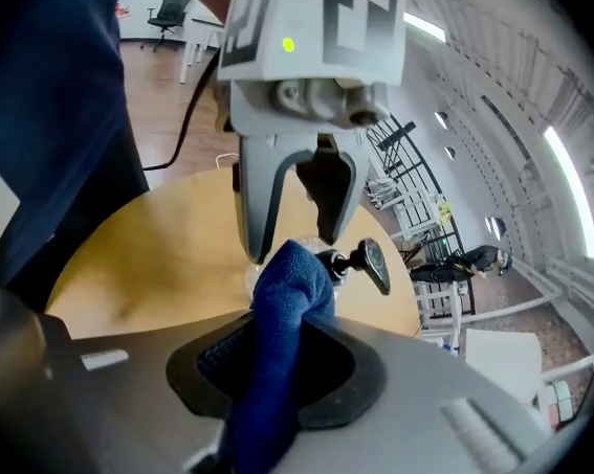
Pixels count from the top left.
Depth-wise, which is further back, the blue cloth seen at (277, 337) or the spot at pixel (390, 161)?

the spot at pixel (390, 161)

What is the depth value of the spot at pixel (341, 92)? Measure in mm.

roughly 66 mm

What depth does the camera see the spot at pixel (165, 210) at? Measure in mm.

roughly 169 mm

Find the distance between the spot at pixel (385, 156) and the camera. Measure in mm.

roughly 3007 mm

